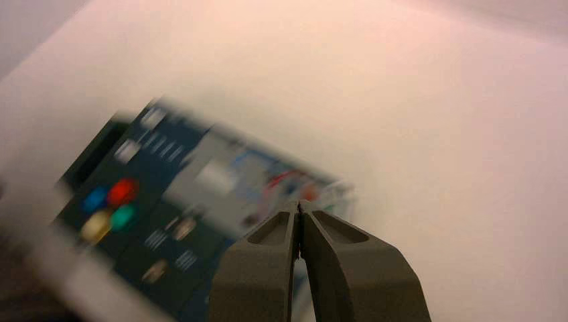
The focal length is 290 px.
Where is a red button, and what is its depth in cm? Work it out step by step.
Position in the image: (123, 192)
Edges: (114, 184), (131, 201)
Size in pixels = √((131 - 114)² + (201 - 184)²) = 24 px
Physical size ≈ 3.1 cm
Depth = focal length · physical size / size in pixels = 290 · 3.1 / 24 = 37.5 cm
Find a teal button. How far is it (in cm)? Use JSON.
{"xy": [123, 216], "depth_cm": 34.1}
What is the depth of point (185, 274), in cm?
31.2
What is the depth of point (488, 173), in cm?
39.6
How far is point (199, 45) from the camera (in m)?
0.565
